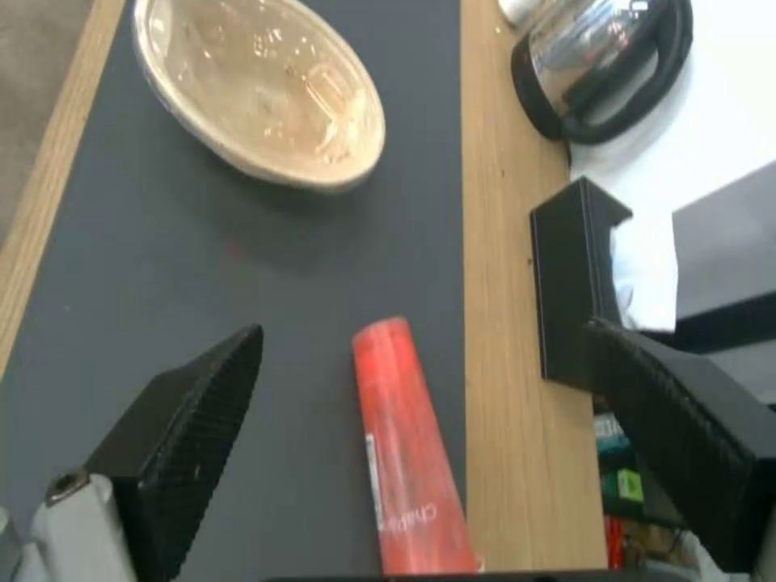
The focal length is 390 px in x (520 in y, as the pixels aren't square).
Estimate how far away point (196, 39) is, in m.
0.34
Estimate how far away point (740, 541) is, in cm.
7.7
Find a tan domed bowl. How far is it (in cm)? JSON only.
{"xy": [257, 75], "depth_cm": 38.1}
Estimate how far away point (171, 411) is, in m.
0.08
